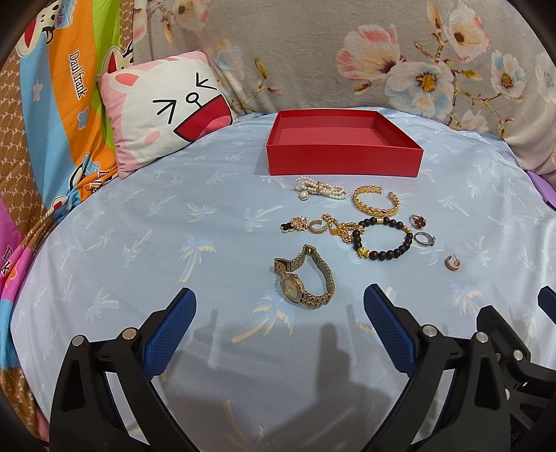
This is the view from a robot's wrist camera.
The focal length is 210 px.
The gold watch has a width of 4.1 cm.
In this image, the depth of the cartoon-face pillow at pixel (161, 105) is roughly 40.3 cm.
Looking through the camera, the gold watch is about 15.0 cm away.
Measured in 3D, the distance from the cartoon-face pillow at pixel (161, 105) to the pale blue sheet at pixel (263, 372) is 55.5 cm.
